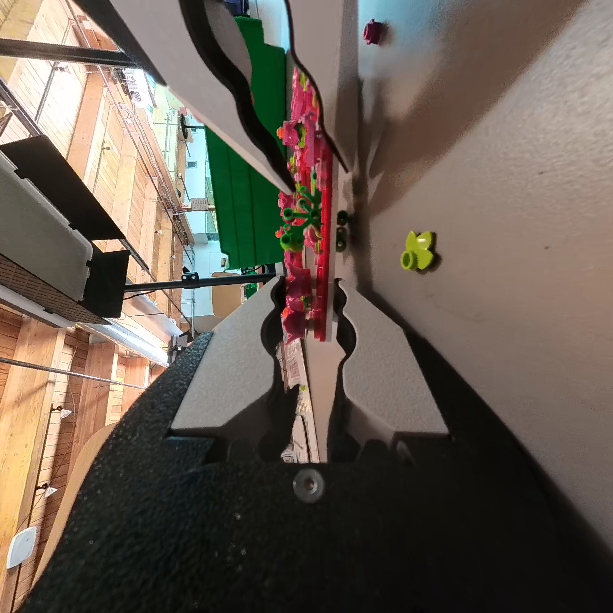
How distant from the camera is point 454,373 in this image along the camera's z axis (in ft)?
0.26

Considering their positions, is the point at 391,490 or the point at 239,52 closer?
the point at 391,490

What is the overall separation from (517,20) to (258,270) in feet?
5.37

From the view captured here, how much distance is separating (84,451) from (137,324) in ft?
16.08

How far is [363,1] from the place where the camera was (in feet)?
0.39

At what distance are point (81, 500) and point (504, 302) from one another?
0.332ft

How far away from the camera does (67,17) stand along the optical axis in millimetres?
3961

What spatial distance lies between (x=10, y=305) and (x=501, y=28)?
0.63 meters

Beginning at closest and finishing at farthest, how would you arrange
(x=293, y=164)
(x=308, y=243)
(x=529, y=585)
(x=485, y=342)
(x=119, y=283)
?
(x=529, y=585)
(x=485, y=342)
(x=308, y=243)
(x=293, y=164)
(x=119, y=283)

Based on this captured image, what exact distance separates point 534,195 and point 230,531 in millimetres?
87

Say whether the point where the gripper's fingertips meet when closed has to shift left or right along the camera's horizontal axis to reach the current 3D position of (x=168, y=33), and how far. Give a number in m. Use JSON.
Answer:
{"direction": "left", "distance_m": 0.046}

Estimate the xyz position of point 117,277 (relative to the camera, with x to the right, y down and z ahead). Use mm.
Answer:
(-422, -64, 575)

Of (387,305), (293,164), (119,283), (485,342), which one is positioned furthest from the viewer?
(119,283)

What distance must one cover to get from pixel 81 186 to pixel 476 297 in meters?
0.65

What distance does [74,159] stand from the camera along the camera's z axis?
3.96 meters

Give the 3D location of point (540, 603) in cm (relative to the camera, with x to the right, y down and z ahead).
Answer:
(3.4, 4.3, 3.7)

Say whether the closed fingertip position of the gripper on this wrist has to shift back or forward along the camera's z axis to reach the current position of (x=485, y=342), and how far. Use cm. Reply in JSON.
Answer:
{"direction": "back", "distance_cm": 8.4}

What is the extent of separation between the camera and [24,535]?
2337 millimetres

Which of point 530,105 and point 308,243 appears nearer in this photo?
point 530,105

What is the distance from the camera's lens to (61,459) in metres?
3.38

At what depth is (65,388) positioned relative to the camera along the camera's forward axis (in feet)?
11.58

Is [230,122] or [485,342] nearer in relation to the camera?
[485,342]

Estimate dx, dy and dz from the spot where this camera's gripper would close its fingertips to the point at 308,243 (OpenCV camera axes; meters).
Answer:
(0.001, -0.024, 0.008)

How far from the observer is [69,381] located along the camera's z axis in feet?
11.89

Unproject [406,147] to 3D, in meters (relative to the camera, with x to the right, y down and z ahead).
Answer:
(0.037, -0.059, 0.096)

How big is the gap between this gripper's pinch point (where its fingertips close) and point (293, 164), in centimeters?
13.1

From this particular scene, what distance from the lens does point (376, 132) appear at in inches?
4.56
